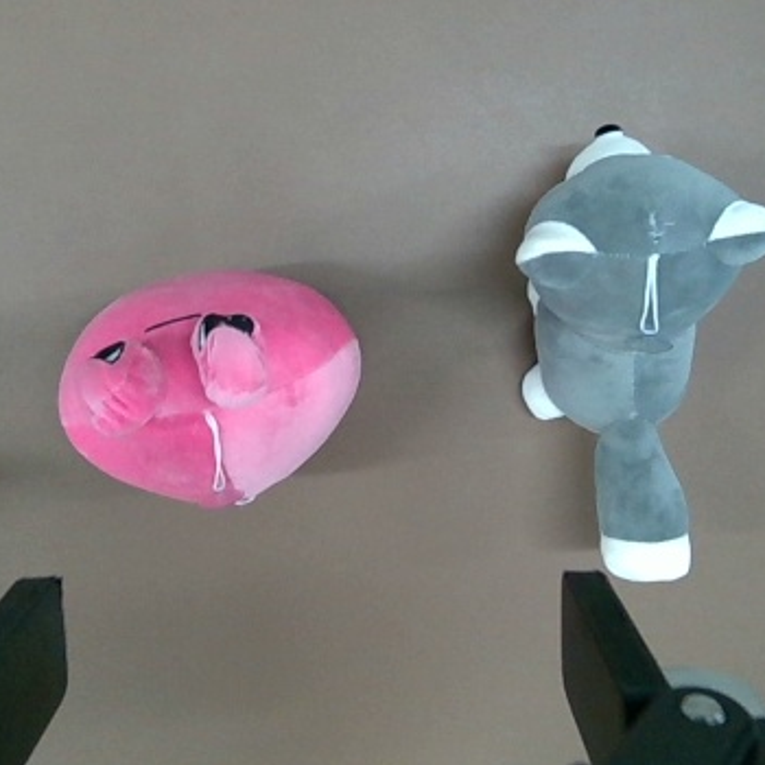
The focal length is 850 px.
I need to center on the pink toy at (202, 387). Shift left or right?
Left
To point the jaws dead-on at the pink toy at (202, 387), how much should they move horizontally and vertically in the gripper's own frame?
79 millimeters left and 35 millimeters down
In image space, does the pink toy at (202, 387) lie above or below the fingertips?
Above
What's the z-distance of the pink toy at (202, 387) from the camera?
469 millimeters
